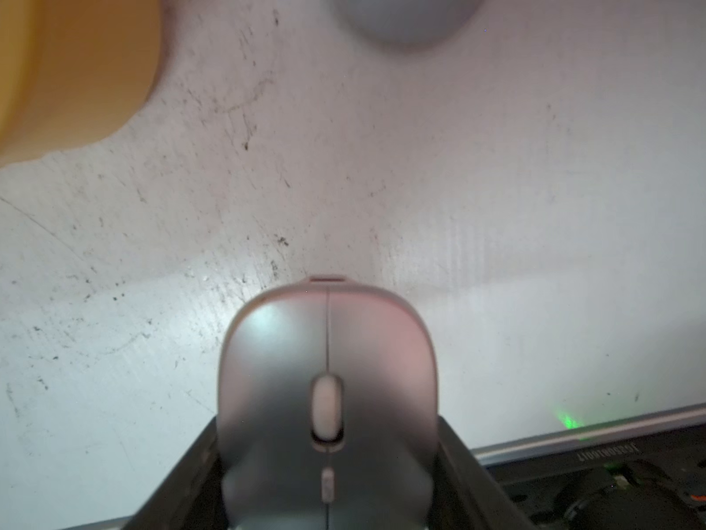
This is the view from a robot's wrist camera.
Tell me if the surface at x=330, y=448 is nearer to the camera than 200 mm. Yes.
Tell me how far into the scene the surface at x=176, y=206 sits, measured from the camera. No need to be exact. ~12 cm.
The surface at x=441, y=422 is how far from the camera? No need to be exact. ~8 cm.
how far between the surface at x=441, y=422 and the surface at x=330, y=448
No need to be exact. ~3 cm.
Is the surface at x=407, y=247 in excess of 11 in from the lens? No.
